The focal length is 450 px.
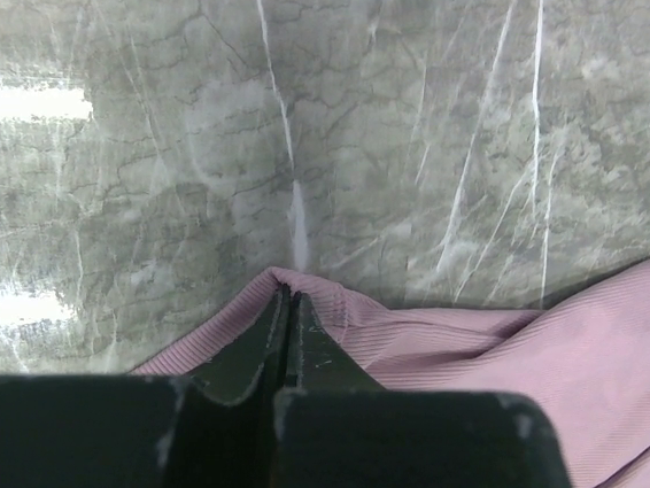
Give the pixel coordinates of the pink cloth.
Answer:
(589,359)

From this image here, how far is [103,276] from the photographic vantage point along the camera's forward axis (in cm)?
13.2

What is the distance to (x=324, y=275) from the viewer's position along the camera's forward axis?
15.9cm

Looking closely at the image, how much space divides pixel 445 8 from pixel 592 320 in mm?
156

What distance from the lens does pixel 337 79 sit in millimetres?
139

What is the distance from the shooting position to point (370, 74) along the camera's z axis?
14.2cm

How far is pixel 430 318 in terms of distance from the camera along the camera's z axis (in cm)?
17.8

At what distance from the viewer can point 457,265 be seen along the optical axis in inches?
7.06

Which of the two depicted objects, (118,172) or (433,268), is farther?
(433,268)

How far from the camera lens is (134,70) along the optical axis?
11.8cm

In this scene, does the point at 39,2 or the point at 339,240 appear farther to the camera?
the point at 339,240

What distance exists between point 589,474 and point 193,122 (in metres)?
0.273

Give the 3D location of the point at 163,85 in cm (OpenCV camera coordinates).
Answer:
(-4.4, -4.4, 12.2)

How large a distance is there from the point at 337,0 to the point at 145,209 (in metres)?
0.083

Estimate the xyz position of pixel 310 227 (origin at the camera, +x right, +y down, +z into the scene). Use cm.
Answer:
(-0.5, -0.5, 15.1)

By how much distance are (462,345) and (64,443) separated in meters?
0.176

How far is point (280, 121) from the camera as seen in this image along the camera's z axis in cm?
13.7

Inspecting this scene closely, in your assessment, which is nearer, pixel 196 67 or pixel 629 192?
pixel 196 67
